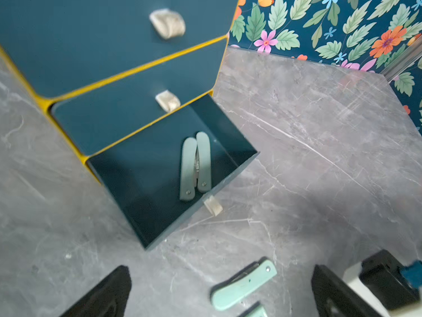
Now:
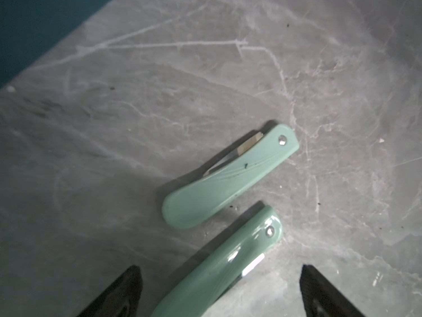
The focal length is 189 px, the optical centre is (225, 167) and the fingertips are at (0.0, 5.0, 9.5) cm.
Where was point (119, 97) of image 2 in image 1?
[199, 244]
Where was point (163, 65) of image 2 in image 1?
[217, 230]
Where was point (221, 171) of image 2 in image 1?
[238, 282]
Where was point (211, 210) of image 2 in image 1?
[232, 302]
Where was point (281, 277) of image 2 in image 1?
out of view
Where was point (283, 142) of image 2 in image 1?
[268, 270]
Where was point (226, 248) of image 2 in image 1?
out of view
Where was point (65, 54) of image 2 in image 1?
[184, 227]
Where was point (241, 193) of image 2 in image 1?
[247, 295]
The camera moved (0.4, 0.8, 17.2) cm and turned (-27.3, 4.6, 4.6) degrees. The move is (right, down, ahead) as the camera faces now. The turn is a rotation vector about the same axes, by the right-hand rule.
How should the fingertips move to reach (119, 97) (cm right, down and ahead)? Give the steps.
Same point in image 1: (199, 244)
Lens distortion: small
Corrected for the turn = (199, 244) rotated by (27.3, -4.6, -4.6) degrees = (188, 153)
Disparity in x = 188 - 119 = 69 px
Pixels from centre = 188 - 225 = -37 px
Depth = (focal length * move right - pixels from centre * move ahead) / disparity = (189 * 0.4 - (-37) * 17.2) / 69 = (75.6 - (-636.4)) / 69 = 712 / 69 = 10.3 cm
Right of the camera ≈ -5.7 cm
Down from the camera ≈ -3.6 cm
From the fingertips = (right, down, depth) - fingertips = (-5.7, -3.6, 10.3) - (0.0, 5.0, 9.5) = (-5.7, -8.6, 0.8) cm
Between the fingers? no
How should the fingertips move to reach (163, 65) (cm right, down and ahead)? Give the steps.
Same point in image 1: (217, 230)
Lens distortion: small, but non-square pixels can throw off triangulation
Depth ≈ 11.2 cm
Right of the camera ≈ -3.6 cm
Down from the camera ≈ -5.7 cm
From the fingertips = (right, down, depth) - fingertips = (-3.6, -5.7, 11.2) - (0.0, 5.0, 9.5) = (-3.6, -10.7, 1.7) cm
Between the fingers? no
